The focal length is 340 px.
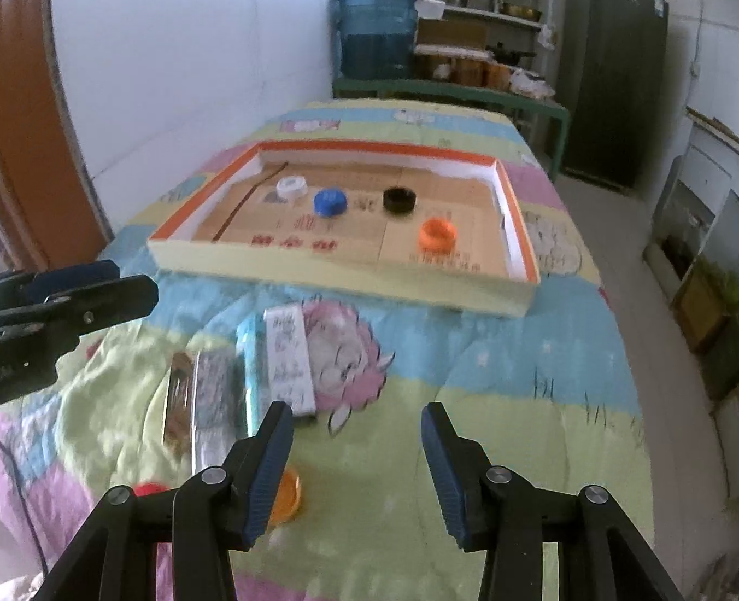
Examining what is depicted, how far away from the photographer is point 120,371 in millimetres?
182

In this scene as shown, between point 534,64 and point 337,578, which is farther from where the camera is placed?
point 534,64

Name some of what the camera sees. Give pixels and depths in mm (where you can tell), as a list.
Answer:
- dark fridge (612,74)
- orange lid (287,495): 130 mm
- cartoon-print cloth (503,375): 187 mm
- blue water jug (377,30)
- shallow orange-rimmed tray (344,282): 227 mm

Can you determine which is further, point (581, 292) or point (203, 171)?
point (203, 171)

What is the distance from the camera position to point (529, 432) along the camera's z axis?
0.159m

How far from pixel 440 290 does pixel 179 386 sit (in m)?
0.169

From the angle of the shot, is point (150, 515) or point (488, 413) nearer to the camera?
point (150, 515)

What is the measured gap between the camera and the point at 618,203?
157.5 centimetres

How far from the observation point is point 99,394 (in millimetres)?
168

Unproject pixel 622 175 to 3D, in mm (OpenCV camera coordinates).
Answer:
(1686, -861, 1673)

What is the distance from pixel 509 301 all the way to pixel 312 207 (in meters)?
0.195

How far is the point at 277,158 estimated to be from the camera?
1.315 feet

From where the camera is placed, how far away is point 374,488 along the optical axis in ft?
0.463

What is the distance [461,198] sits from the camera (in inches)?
12.86

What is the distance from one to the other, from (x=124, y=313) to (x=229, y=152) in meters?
0.448

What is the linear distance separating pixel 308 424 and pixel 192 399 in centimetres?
6.3

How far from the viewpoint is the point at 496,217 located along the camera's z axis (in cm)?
30.3

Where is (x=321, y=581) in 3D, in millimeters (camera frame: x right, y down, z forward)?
(-20, 121, 108)
